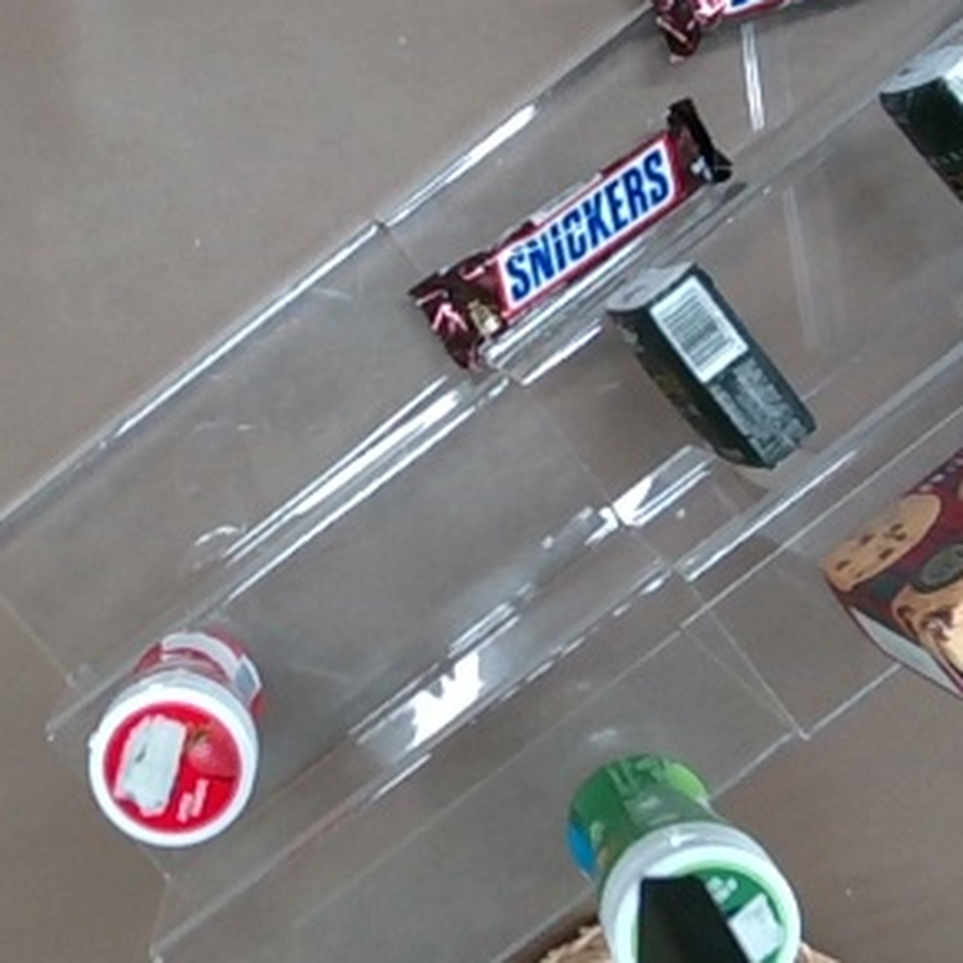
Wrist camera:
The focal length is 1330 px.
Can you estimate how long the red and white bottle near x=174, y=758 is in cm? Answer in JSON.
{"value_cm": 7.4}
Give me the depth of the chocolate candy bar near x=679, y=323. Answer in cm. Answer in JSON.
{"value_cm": 43.0}
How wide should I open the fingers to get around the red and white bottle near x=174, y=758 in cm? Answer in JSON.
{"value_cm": 5.3}
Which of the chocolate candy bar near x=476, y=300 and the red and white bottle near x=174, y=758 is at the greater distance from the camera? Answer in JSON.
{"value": "chocolate candy bar"}
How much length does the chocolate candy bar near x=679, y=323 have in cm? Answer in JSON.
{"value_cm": 7.8}
